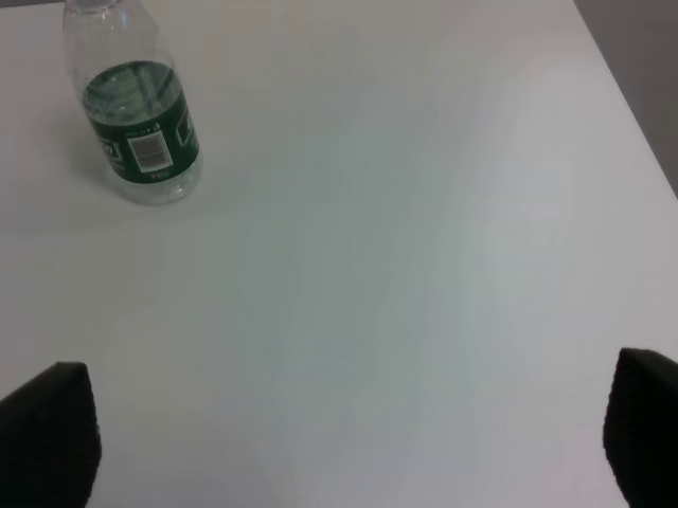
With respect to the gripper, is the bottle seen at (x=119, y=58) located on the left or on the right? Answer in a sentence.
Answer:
Aligning the TCP with the bottle seen at (x=119, y=58) requires a shift to the left.
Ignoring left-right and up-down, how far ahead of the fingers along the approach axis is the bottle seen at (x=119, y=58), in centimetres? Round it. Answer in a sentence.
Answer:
The approach depth from the fingertips to the bottle seen at (x=119, y=58) is about 27 centimetres.
